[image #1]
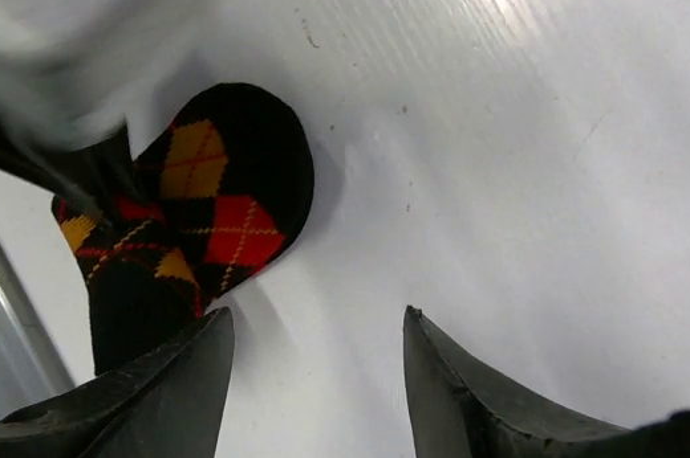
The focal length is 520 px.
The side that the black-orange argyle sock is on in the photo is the left.
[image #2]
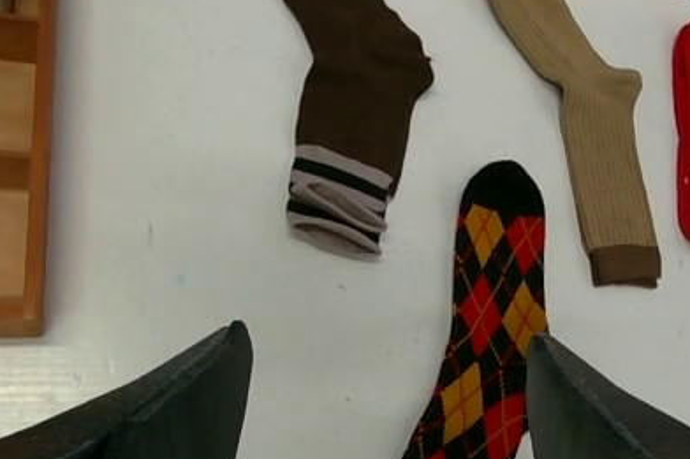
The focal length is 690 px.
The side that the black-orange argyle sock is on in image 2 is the right.
